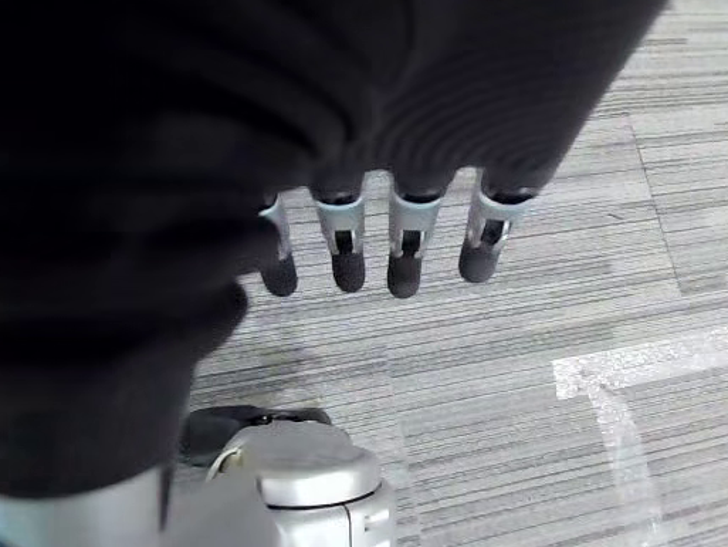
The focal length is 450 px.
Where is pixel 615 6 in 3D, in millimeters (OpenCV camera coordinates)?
(36, -38, 69)

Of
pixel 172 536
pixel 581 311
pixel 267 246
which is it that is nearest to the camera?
pixel 267 246

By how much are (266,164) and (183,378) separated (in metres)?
0.045

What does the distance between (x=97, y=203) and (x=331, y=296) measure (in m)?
0.537

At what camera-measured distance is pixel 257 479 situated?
20.6 centimetres

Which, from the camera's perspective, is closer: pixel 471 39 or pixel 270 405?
pixel 471 39

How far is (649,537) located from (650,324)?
29.3 centimetres

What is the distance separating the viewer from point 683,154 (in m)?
0.766

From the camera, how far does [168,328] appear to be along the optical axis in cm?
7.4

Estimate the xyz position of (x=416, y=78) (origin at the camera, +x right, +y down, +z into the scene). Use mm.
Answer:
(8, -31, 76)

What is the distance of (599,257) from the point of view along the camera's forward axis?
690 mm

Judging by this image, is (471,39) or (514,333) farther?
(514,333)

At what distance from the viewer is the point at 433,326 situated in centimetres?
61.6

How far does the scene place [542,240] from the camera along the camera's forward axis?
2.238 ft

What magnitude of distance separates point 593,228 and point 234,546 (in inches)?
27.33

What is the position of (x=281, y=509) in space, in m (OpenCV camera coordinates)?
(-0.040, 0.114, 0.207)

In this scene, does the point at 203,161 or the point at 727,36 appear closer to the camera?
the point at 203,161

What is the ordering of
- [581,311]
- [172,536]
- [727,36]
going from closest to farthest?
[172,536], [581,311], [727,36]

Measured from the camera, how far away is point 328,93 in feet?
0.229

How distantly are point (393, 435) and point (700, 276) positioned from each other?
53.6 centimetres

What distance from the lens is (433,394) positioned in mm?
586

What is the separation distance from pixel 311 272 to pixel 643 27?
1.769 feet

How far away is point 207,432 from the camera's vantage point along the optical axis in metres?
0.512
